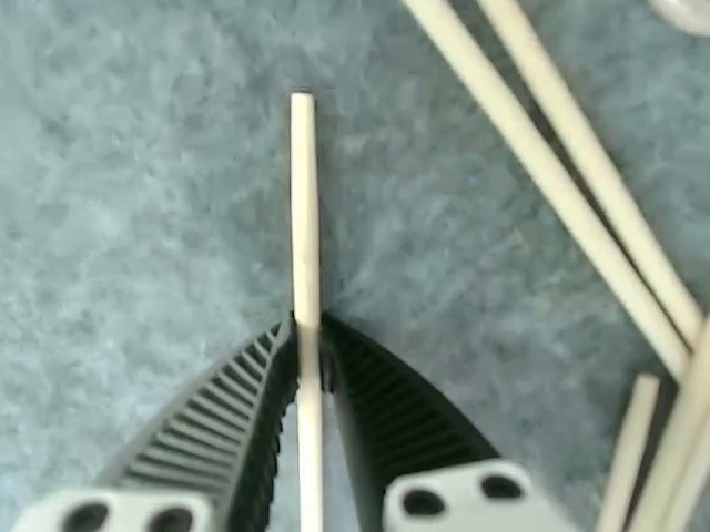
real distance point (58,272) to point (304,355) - 6 centimetres.
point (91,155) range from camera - 11 centimetres.
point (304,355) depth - 12 centimetres.
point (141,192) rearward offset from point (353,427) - 2 centimetres.
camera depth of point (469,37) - 10 centimetres.
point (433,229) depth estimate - 11 centimetres.
